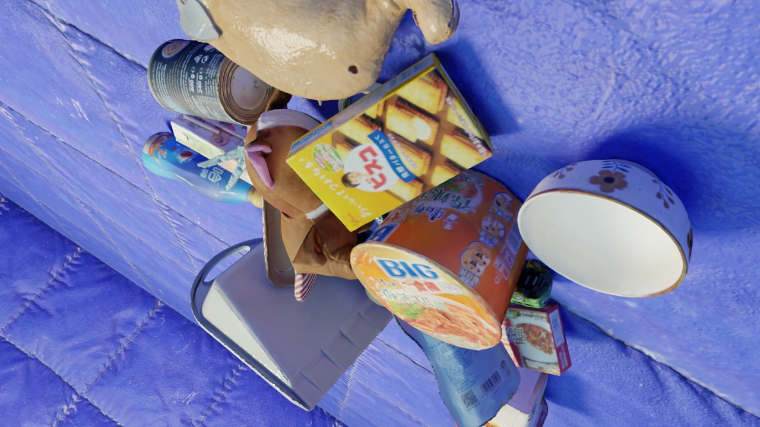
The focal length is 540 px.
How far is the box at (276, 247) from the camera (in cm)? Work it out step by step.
Endpoints: (262, 200), (313, 288)
Physical span ≈ 12.5 cm
Span in pixels = √((313 − 262)² + (288 − 200)²) = 102 px
Distance = focal length × physical span / span in pixels = 540 × 12.5 / 102 = 66.2 cm
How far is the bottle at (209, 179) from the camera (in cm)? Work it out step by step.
Endpoints: (149, 137), (259, 207)
Physical span ≈ 18.2 cm
Span in pixels = √((259 − 149)² + (207 − 137)²) = 130 px
Distance = focal length × physical span / span in pixels = 540 × 18.2 / 130 = 75.6 cm
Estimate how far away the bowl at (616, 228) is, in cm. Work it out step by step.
Endpoints: (518, 226), (691, 226)
Physical span ≈ 12.3 cm
Span in pixels = 691 − 518 = 173 px
Distance = focal length × physical span / span in pixels = 540 × 12.3 / 173 = 38.4 cm
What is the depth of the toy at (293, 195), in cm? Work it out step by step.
Endpoints: (271, 100), (356, 279)
Physical span ≈ 19.3 cm
Span in pixels = √((356 − 271)² + (279 − 100)²) = 198 px
Distance = focal length × physical span / span in pixels = 540 × 19.3 / 198 = 52.6 cm
